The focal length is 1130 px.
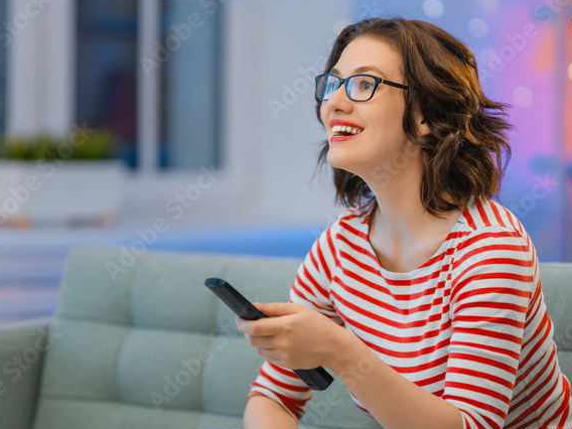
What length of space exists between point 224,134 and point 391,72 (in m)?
2.82

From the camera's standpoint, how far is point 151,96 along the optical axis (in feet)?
13.8

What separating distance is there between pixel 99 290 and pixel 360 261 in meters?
0.72

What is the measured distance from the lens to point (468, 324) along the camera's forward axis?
55.5 inches

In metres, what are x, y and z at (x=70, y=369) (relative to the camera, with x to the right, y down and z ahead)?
(-0.41, 0.29, 2.14)

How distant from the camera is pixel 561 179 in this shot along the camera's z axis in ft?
10.1

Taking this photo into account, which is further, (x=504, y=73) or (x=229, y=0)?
(x=229, y=0)

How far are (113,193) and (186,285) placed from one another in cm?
187

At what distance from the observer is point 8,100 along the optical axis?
405 centimetres

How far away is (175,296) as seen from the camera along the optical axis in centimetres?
208

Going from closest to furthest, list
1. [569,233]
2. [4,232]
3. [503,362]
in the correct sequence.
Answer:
[503,362], [569,233], [4,232]

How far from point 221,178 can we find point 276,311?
119 inches

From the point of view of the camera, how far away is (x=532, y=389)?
59.3 inches

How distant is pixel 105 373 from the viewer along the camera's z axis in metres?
2.12

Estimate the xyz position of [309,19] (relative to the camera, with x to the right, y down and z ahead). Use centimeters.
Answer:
(8, -70, 406)

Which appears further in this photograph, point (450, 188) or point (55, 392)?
point (55, 392)

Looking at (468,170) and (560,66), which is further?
(560,66)

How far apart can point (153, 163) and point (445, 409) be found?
299cm

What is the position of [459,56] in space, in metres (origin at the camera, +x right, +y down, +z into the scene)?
(0.24, -0.22, 1.58)

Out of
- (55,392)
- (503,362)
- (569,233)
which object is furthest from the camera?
(569,233)

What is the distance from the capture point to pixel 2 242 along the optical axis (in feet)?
11.5

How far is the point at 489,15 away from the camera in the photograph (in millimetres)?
3394

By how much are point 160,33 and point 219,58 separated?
254mm
